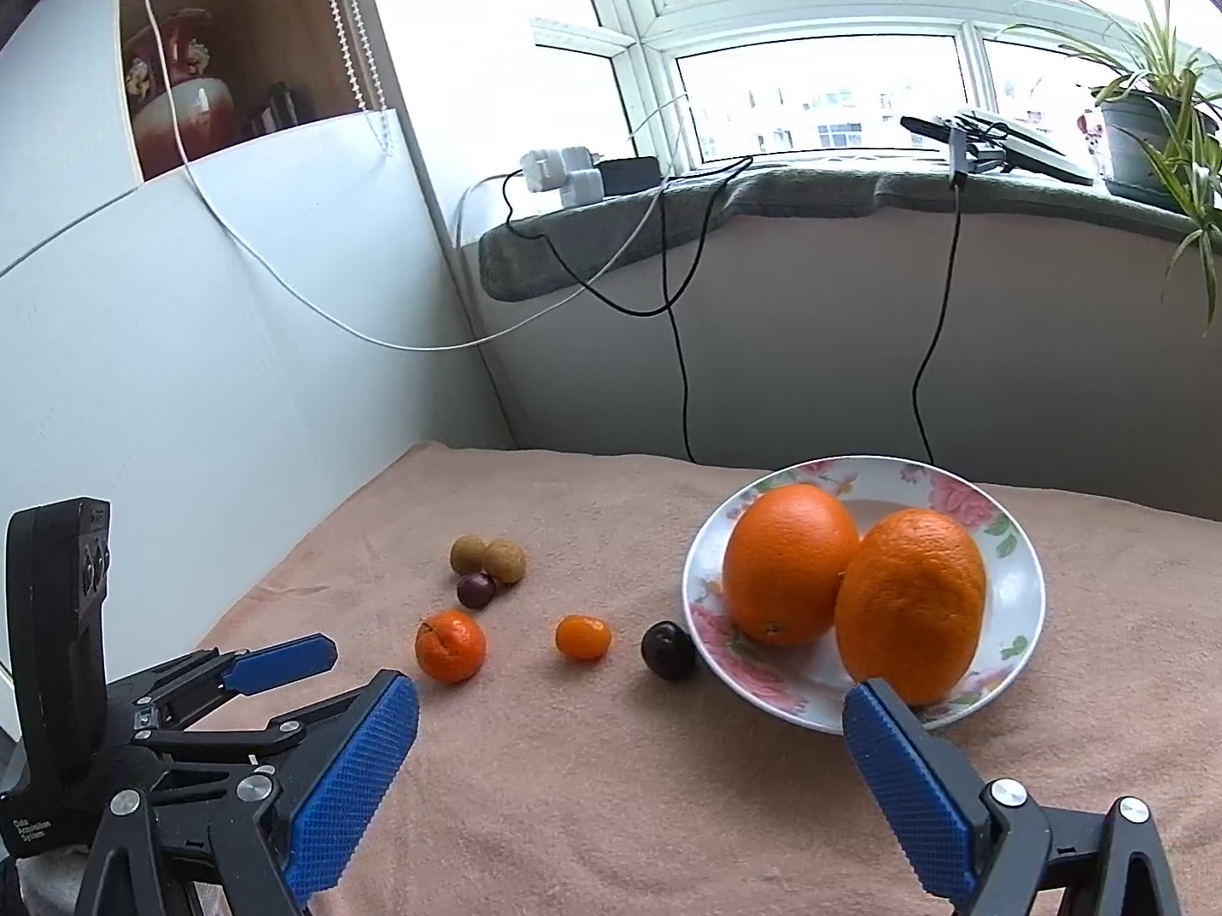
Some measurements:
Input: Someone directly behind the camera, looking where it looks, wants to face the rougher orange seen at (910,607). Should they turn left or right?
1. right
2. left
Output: 1
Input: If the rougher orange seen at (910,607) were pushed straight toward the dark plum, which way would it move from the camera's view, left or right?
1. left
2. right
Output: 1
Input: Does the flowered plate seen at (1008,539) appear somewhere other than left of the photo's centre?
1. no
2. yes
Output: 2
